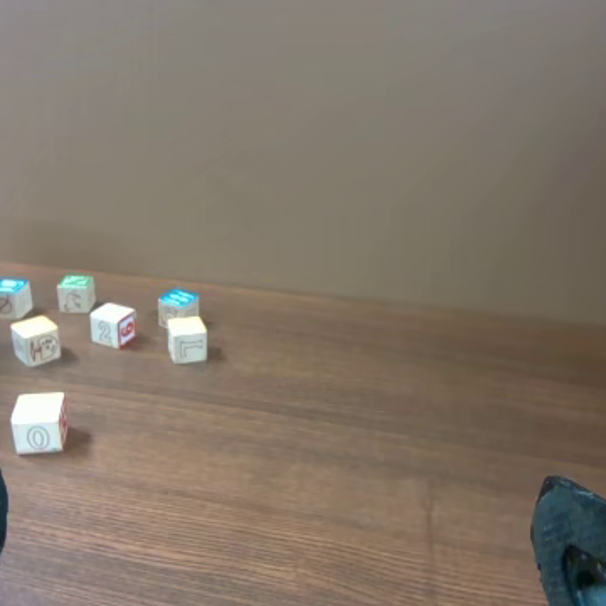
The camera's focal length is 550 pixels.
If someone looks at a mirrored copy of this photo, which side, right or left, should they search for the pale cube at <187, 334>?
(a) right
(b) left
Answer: (a)
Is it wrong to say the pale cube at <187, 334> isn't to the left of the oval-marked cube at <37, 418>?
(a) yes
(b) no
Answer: (b)
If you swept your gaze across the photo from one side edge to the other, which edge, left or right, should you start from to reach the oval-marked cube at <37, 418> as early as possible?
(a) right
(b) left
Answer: (b)
